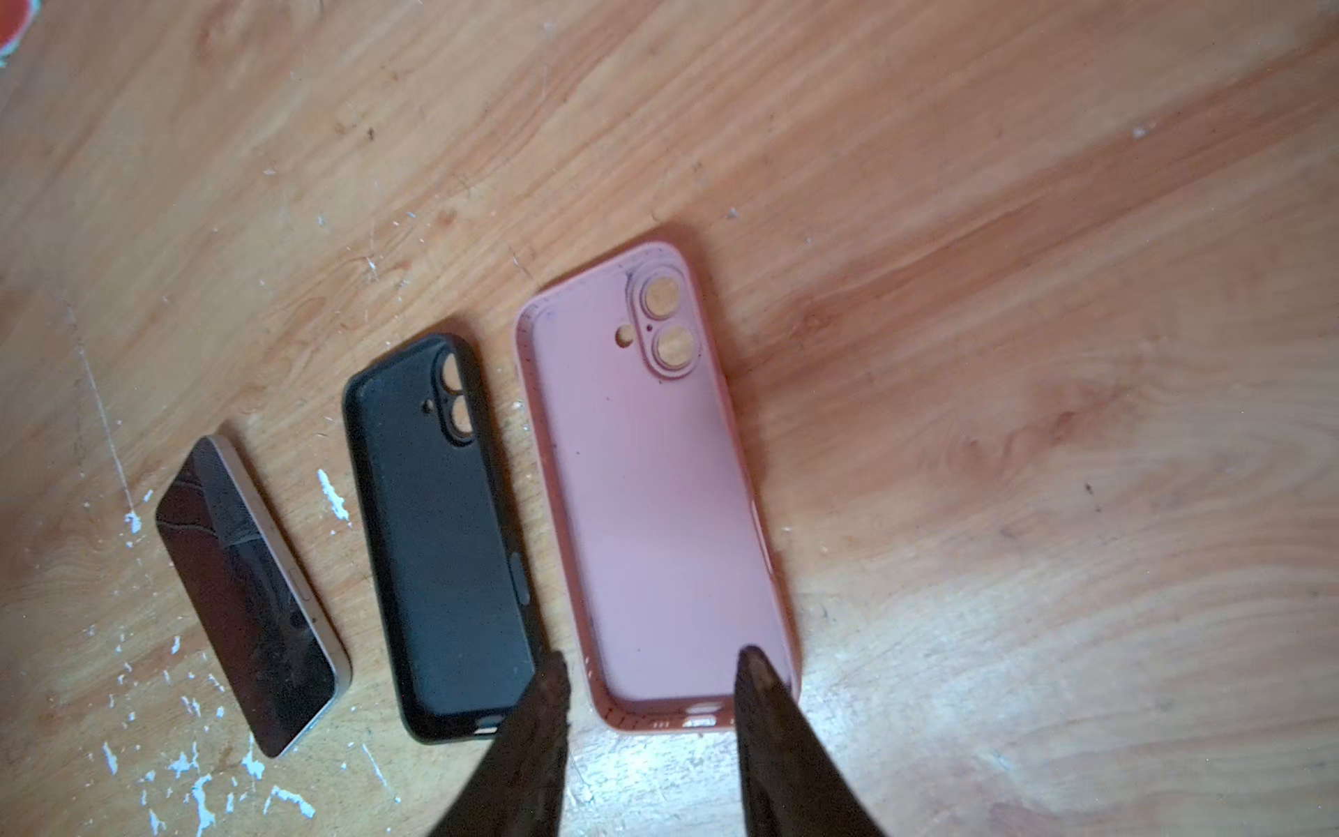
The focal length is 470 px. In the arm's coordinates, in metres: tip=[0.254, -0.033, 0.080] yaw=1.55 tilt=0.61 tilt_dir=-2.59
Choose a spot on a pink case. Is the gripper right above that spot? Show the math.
Pink case: at (651, 471)
Spot straight below the gripper: (728, 579)
Offset right in the picture ≈ -0.028 m
Offset up in the picture ≈ 0.032 m
Picture right, in the arm's axes = (cos(yaw), sin(yaw)) = (cos(1.55), sin(1.55)) = (0.021, 1.000)
Picture up, in the arm's axes = (-sin(yaw), cos(yaw)) = (-1.000, 0.021)
Move = offset right × picture right + offset up × picture up = -0.028 × (0.021, 1.000) + 0.032 × (-1.000, 0.021) = (-0.033, -0.027) m
New position = tip + move = (0.254, -0.033) + (-0.033, -0.027) = (0.221, -0.060) m
Length of the move = √((-0.033)² + (-0.027)²) = 0.043 m
Lined up (within 0.02 m)? 0.043 ≥ 0.02, so no
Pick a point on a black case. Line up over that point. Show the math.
Black case: at (442, 507)
Spot straight below the gripper: (728, 579)
Offset right in the picture ≈ -0.121 m
Offset up in the picture ≈ 0.014 m
Picture right, in the arm's axes = (cos(yaw), sin(yaw)) = (cos(1.55), sin(1.55)) = (0.021, 1.000)
Picture up, in the arm's axes = (-sin(yaw), cos(yaw)) = (-1.000, 0.021)
Move = offset right × picture right + offset up × picture up = -0.121 × (0.021, 1.000) + 0.014 × (-1.000, 0.021) = (-0.017, -0.121) m
New position = tip + move = (0.254, -0.033) + (-0.017, -0.121) = (0.237, -0.154) m
Length of the move = √((-0.017)² + (-0.121)²) = 0.122 m
Lined up before moving (within 0.02 m)? 0.122 ≥ 0.02, so no
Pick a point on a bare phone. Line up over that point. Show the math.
Bare phone: at (247, 602)
Spot straight below the gripper: (728, 579)
Offset right in the picture ≈ -0.240 m
Offset up in the picture ≈ -0.037 m
Picture right, in the arm's axes = (cos(yaw), sin(yaw)) = (cos(1.55), sin(1.55)) = (0.021, 1.000)
Picture up, in the arm's axes = (-sin(yaw), cos(yaw)) = (-1.000, 0.021)
Move = offset right × picture right + offset up × picture up = -0.240 × (0.021, 1.000) + (-0.037) × (-1.000, 0.021) = (0.032, -0.241) m
New position = tip + move = (0.254, -0.033) + (0.032, -0.241) = (0.286, -0.274) m
Length of the move = √(0.032² + (-0.241)²) = 0.243 m
Lined up before moving (within 0.02 m)? 0.243 ≥ 0.02, so no
